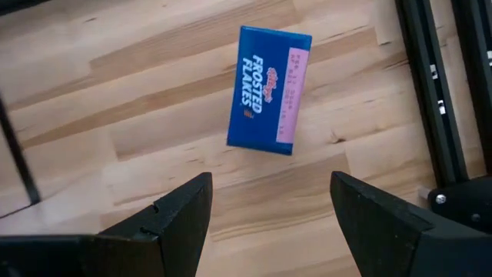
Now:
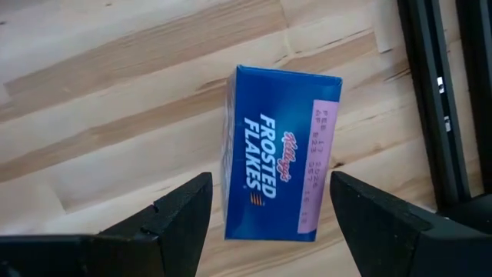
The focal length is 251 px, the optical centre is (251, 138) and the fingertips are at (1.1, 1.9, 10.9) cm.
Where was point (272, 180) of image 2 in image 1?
[259, 100]
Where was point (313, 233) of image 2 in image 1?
[288, 144]
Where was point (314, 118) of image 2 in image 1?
[290, 60]
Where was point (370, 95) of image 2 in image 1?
[370, 81]
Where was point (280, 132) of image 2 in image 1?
[266, 68]
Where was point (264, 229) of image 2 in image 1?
[253, 136]
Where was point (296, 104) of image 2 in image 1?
[277, 50]
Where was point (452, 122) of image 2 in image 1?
[446, 107]
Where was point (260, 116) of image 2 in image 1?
[253, 56]
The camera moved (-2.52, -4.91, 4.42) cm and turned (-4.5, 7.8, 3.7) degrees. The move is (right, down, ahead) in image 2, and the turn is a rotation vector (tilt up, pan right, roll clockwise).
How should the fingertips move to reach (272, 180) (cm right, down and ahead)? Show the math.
In image 1: (259, 100)
Lens distortion: small
Corrected for the turn = (259, 100) rotated by (4.5, -7.8, -3.7) degrees = (221, 80)
Parallax in y = 80 − 180 = -100 px
Pixels from centre = 80 − 138 = -58 px
Depth = (focal length × move down − pixels from centre × move ahead) ÷ parallax = (251 × (-4.91) − (-58) × 4.42) ÷ (-100) = (-1232.41 − (-256.36)) ÷ (-100) = -976.05 ÷ (-100) = 9.8 cm
Right of the camera = (x − centre x) × depth ÷ focal length = (272 − 251) × 9.8 ÷ 251 = 0.8 cm
Down from the camera = (y − centre y) × depth ÷ focal length = (180 − 138) × 9.8 ÷ 251 = 1.6 cm
Offset = (right, down, depth) − fingertips = (0.8, 1.6, 9.8) − (1.1, 1.9, 10.9) = (-0.3, -0.3, -1.1) cm
Between the fingers? yes
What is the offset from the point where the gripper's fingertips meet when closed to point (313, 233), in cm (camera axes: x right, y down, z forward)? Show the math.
In image 1: (288, 144)
Lens distortion: small
Corrected for the turn = (288, 144) rotated by (4.5, -7.8, -3.7) degrees = (253, 123)
Parallax in y = 123 − 233 = -110 px
Pixels from centre = 123 − 138 = -15 px
Depth = (focal length × move down − pixels from centre × move ahead) ÷ parallax = (251 × (-4.91) − (-15) × 4.42) ÷ (-110) = (-1232.41 − (-66.3)) ÷ (-110) = -1166.11 ÷ (-110) = 10.6 cm
Right of the camera = (x − centre x) × depth ÷ focal length = (313 − 251) × 10.6 ÷ 251 = 2.6 cm
Down from the camera = (y − centre y) × depth ÷ focal length = (233 − 138) × 10.6 ÷ 251 = 4.0 cm
Offset = (right, down, depth) − fingertips = (2.6, 4.0, 10.6) − (1.1, 1.9, 10.9) = (1.5, 2.1, -0.3) cm
Between the fingers? no
